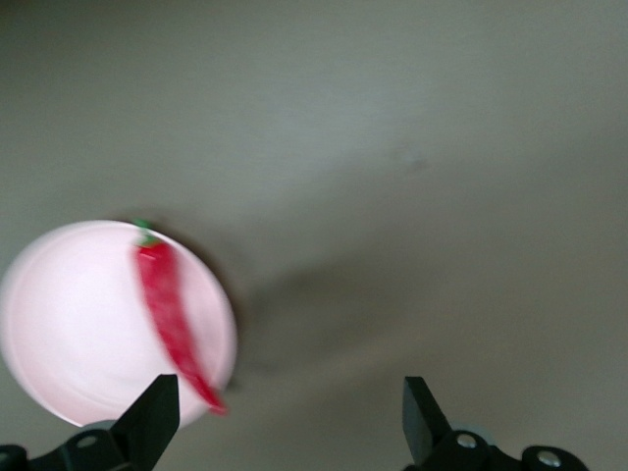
How far ahead of the fingertips, in the direction they point, is the red chili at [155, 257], in m?
That'd be 0.151 metres.
left/right + up/down from the gripper axis to the red chili
Answer in m.
Adjust 0.123 metres to the left and 0.034 metres up.
How far away along the pointing direction is the plate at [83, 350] from the gripper fingertips, in m?
Looks like 0.186 metres.
Which side would I find the plate on relative to my fingers, left or right?
It's left for the plate.
